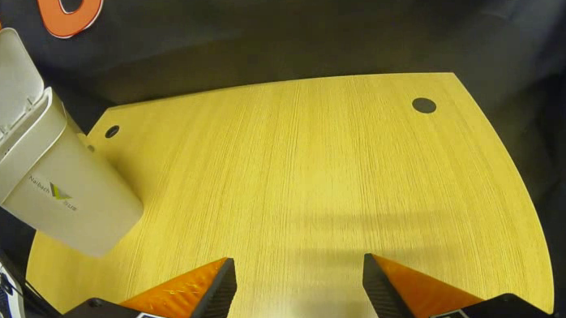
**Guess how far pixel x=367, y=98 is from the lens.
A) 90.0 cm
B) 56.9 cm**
B

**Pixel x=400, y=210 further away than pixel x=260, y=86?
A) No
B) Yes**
A

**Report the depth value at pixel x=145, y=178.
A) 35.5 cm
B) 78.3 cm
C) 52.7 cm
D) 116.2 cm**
C

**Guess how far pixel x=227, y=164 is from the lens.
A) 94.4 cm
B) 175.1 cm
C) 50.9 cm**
C

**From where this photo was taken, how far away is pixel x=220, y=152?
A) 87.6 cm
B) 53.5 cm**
B

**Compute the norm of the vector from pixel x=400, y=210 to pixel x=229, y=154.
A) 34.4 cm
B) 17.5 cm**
A

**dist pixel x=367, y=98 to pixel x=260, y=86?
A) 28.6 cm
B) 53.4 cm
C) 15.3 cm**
A

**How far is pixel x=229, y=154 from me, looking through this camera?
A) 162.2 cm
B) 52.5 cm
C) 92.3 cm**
B

